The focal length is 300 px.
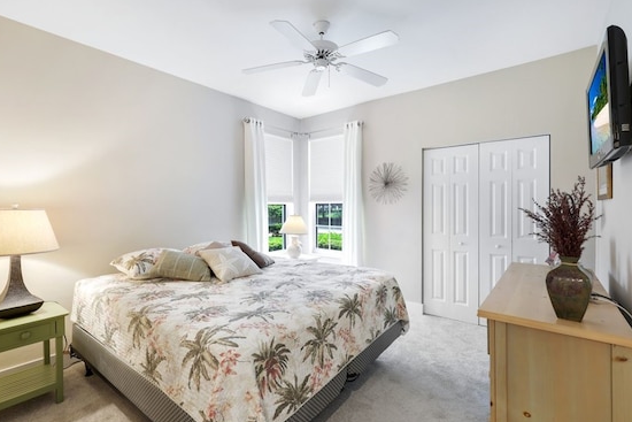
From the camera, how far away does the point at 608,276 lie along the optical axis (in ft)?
7.59

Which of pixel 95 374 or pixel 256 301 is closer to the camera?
pixel 256 301

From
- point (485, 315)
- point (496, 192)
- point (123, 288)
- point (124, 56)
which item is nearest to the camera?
point (485, 315)

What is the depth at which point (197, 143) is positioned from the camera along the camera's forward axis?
139 inches

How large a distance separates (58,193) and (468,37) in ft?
12.4

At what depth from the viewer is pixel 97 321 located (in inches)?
83.6

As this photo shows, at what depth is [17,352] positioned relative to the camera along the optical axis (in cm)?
231

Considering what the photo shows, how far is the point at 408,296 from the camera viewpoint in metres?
4.06

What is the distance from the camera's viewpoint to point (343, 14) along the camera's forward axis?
2270 millimetres

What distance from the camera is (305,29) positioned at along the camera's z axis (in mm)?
2448

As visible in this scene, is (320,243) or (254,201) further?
(320,243)

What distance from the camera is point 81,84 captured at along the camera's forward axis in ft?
8.51

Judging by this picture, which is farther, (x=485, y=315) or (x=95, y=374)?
(x=95, y=374)

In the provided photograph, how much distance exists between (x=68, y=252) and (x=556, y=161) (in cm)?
466

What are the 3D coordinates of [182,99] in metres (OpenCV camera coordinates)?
(-1.54, -1.28, 3.37)

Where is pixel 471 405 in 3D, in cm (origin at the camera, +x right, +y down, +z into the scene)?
(105, 131, 214)

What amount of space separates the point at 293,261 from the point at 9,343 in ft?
7.46

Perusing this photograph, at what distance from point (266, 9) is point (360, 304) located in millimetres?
2287

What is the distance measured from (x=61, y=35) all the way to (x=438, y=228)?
4.32 metres

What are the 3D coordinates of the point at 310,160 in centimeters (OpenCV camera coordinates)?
(-9, -84, 498)

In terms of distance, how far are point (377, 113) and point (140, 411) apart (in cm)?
404

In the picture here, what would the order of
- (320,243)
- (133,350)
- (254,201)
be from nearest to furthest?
(133,350) < (254,201) < (320,243)

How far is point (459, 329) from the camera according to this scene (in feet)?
11.4
